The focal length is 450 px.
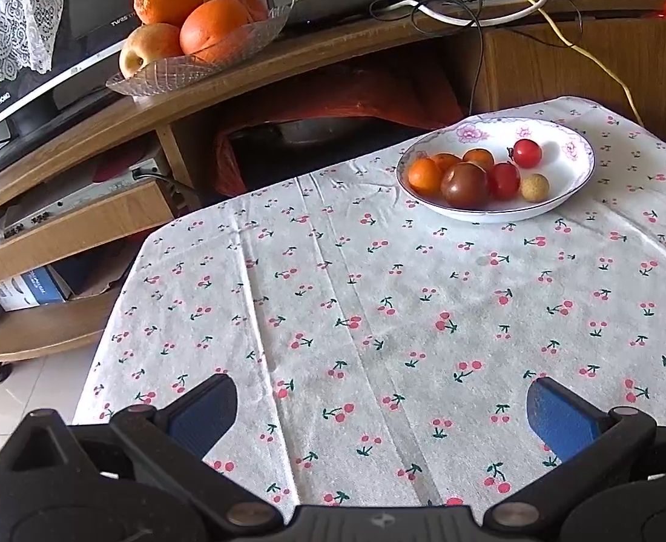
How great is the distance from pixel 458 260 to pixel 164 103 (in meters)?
0.359

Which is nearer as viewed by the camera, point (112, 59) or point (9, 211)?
point (9, 211)

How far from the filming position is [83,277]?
0.739 meters

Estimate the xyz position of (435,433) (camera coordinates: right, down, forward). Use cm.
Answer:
(5.4, 8.8, 22.8)

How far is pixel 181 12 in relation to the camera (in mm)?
462

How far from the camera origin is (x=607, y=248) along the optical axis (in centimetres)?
29.4

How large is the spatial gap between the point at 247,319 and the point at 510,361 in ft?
0.639

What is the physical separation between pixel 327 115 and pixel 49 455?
52.2 cm

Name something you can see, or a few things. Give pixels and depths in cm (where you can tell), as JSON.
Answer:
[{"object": "cherry-print tablecloth", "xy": [440, 309], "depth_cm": 30.1}, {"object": "dark tomato", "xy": [465, 185], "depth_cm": 34.4}, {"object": "white floral plate", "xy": [573, 145], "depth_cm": 36.7}, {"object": "glass dish", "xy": [186, 66]}, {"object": "wooden TV stand", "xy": [319, 48], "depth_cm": 45.0}, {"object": "pale round fruit", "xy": [535, 188], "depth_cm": 33.8}]

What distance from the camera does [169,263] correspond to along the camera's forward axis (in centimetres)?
43.3

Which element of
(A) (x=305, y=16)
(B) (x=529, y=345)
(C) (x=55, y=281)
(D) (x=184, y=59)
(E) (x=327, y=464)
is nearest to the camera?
(E) (x=327, y=464)

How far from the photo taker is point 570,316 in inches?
10.30

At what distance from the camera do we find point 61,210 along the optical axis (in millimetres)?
562

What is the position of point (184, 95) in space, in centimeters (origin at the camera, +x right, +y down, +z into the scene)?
(-16.7, -19.2, 45.5)

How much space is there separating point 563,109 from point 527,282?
29.7 cm

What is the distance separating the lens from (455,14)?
0.438m

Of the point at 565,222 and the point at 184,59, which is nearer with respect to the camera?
the point at 565,222

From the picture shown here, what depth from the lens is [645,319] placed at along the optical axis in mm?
236
